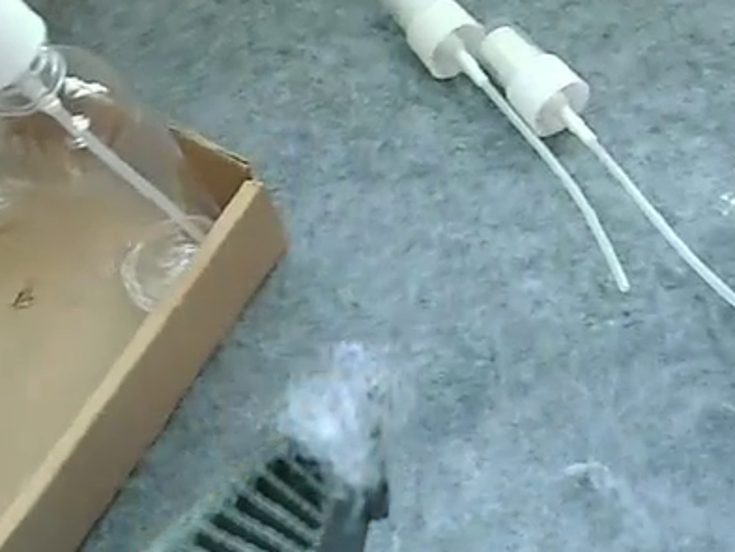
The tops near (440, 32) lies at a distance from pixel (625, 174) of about 79 millimetres.
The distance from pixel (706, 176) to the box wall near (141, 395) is 188 millimetres.
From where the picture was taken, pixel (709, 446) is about 236 millimetres away.
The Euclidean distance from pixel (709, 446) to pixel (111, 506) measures 175 millimetres.
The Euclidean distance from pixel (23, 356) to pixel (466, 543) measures 152 millimetres.
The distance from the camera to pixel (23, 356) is 277 millimetres.
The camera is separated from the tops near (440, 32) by 286 millimetres.
